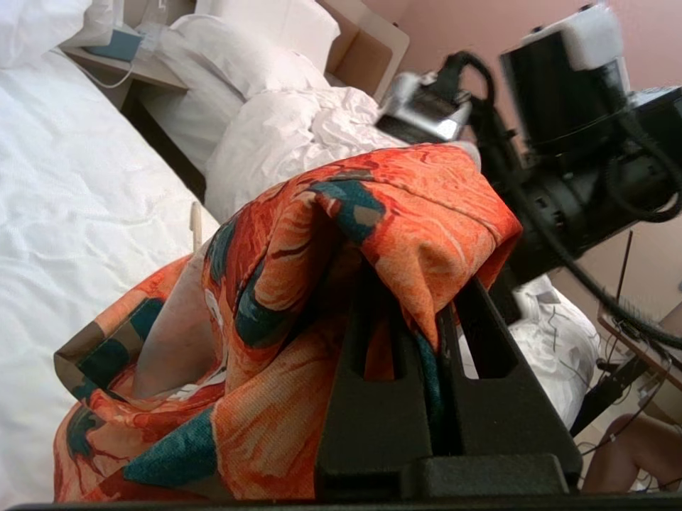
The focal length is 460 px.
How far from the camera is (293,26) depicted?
6.575 feet

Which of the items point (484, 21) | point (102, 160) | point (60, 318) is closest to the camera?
point (60, 318)

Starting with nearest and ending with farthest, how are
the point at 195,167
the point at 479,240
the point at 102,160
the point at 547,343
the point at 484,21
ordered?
the point at 479,240, the point at 102,160, the point at 547,343, the point at 195,167, the point at 484,21

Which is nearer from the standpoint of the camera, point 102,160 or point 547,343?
point 102,160

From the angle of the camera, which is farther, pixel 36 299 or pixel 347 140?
pixel 347 140

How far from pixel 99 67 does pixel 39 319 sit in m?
1.15

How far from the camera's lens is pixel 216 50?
1550mm

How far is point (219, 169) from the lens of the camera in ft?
4.38

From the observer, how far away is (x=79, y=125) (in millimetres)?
860

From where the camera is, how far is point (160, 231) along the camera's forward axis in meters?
0.70

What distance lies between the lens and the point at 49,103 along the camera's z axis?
0.86 meters

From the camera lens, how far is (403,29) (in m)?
2.43

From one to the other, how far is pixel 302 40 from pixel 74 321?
188.8 centimetres

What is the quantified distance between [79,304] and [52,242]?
0.360 feet

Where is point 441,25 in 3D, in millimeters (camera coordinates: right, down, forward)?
(519, -1181, 2339)

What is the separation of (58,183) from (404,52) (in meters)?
2.02

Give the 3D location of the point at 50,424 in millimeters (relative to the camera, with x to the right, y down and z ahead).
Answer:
(-244, 143, 401)

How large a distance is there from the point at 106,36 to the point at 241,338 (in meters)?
1.36

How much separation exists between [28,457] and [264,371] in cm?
36.7

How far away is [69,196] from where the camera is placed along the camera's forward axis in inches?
26.12

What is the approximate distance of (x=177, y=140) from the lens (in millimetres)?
1607

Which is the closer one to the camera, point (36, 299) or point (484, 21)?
point (36, 299)

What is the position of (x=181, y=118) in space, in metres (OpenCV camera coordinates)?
(-0.533, -0.461, 1.592)
